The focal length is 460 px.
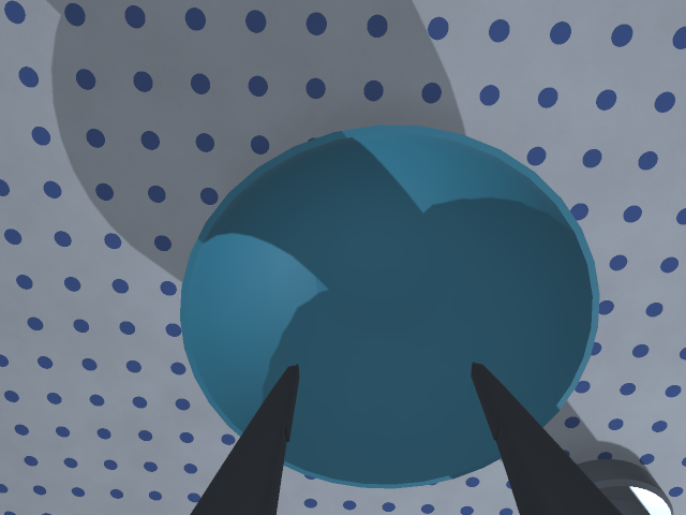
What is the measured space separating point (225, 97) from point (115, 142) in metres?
0.067

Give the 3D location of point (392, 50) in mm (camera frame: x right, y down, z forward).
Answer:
(25, -102, 229)

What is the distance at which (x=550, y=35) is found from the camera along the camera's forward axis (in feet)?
0.738

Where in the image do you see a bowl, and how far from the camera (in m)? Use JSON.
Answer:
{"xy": [389, 300], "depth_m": 0.279}

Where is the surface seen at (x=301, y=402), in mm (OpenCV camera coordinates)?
(-24, 85, 269)

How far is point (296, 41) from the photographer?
229 mm

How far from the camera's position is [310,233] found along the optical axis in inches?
10.26

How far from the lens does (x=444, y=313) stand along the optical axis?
10.97 inches

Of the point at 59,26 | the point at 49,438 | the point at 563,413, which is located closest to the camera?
the point at 59,26

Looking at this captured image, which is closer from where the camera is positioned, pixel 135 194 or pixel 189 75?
pixel 189 75

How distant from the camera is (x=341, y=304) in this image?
0.280m

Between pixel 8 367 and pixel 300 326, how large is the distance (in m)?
0.204

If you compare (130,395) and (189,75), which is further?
(130,395)

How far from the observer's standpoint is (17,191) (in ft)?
0.861

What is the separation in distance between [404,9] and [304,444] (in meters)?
0.231

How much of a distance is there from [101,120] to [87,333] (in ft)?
0.449

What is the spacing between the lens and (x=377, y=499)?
1.143ft

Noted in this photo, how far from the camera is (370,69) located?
233mm
